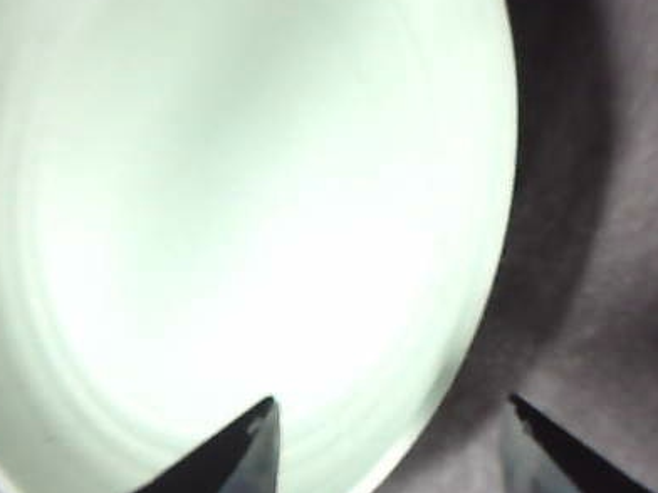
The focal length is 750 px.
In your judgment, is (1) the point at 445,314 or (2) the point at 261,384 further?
(2) the point at 261,384

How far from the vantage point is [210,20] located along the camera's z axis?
0.216 meters

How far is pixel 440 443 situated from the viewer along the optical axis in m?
0.172

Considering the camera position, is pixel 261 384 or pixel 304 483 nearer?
pixel 304 483

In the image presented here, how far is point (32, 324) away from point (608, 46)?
0.181 meters

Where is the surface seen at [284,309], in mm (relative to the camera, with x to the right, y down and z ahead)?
(-11, 16, 192)

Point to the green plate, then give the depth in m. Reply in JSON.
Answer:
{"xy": [214, 190], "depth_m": 0.210}

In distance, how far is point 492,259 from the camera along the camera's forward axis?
0.458 feet

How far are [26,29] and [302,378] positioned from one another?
144 mm

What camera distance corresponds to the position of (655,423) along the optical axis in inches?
5.71

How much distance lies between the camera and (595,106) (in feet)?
0.518

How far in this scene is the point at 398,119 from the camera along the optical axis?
0.177 m

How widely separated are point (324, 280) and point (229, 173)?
1.73 inches

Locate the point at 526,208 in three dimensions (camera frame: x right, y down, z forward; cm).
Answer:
(4.4, -0.8, 16.5)

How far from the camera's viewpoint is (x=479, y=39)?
0.149m

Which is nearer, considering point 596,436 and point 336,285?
point 596,436

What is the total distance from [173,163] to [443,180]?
0.088m

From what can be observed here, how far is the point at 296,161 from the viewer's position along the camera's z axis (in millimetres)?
195
